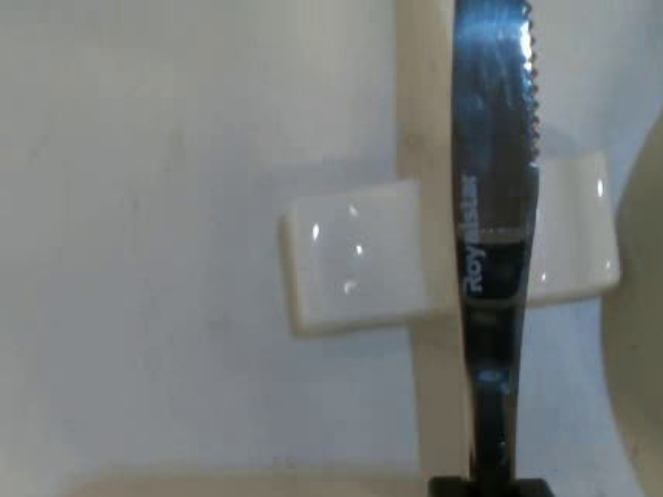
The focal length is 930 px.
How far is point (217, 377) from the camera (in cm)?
23.8
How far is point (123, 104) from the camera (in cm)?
24.0
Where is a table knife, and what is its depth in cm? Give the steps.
Pixel: (493, 186)
Edges: (457, 253), (530, 253)
Size in the image = 530 − 457 = 73 px
Actual size ≈ 1.2 cm
Distance from the camera = focal length × actual size ÷ size in the image = 930 × 1.2 ÷ 73 = 15.3 cm
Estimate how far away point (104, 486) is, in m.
0.241
